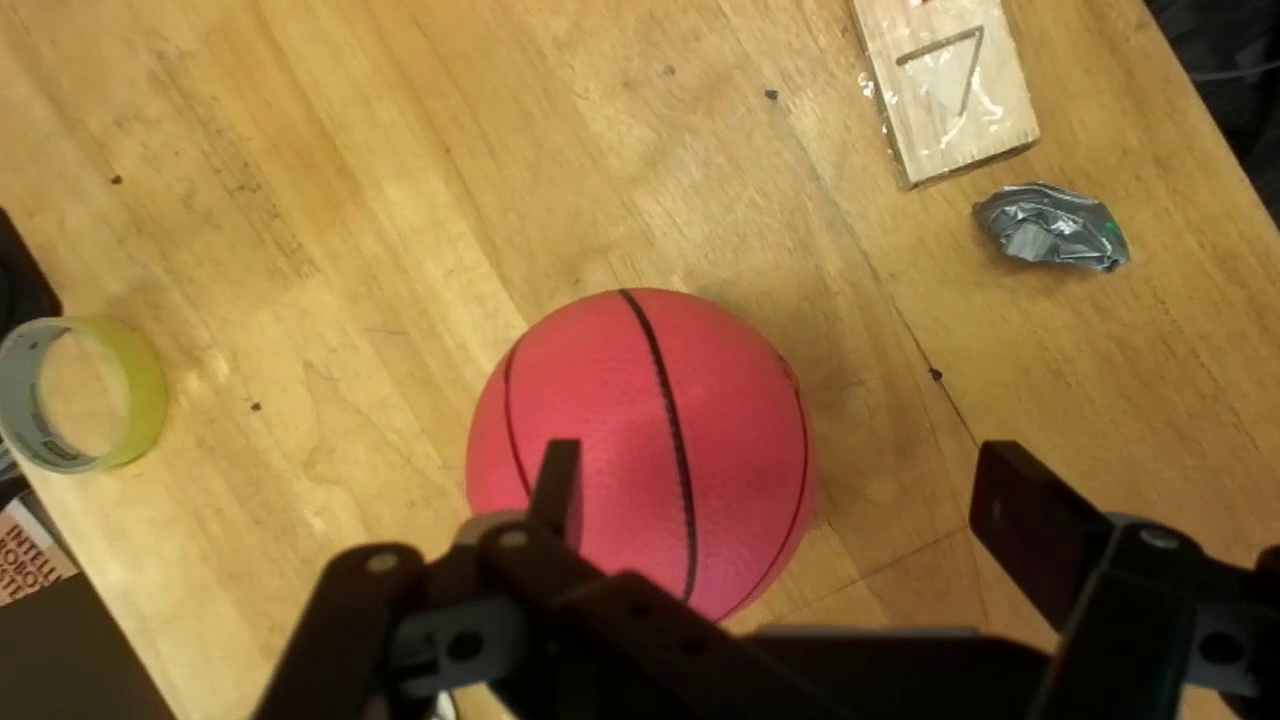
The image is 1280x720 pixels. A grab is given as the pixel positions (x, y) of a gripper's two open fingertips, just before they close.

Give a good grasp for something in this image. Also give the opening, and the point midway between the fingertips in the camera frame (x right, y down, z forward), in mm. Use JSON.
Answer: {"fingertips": [[1022, 289], [1057, 160]], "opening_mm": 54, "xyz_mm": [165, -58, 305]}

